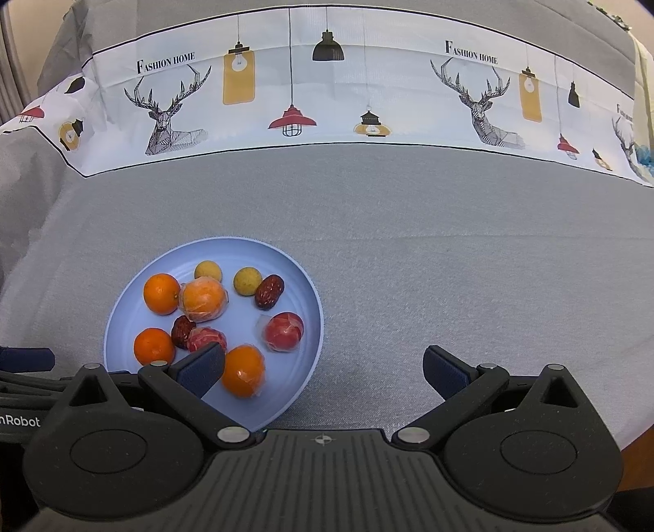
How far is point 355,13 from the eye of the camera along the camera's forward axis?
396 mm

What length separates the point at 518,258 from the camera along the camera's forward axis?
0.293 m

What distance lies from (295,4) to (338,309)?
0.510 metres

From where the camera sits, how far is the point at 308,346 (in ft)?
0.734

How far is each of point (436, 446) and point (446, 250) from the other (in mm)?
274

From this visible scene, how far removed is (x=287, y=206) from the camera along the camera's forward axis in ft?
1.132

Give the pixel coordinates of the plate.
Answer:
(311, 311)

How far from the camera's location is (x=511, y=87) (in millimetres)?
448

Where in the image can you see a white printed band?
(327, 94)

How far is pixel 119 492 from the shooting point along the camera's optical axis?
0.112 feet

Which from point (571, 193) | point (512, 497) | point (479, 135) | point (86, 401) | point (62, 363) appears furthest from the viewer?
point (479, 135)

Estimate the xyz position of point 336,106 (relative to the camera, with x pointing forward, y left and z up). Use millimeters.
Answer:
(463, -25, 273)

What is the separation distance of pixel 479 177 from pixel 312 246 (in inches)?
10.63

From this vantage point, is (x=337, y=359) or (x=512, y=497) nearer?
(x=512, y=497)

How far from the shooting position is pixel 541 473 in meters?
0.037

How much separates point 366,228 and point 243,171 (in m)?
0.190

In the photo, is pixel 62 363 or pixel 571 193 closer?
pixel 62 363

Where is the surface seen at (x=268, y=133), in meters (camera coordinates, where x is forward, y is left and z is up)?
(0.448, 0.082, 0.216)

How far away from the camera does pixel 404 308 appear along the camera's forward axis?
0.260 meters

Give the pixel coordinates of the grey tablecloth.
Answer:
(450,254)
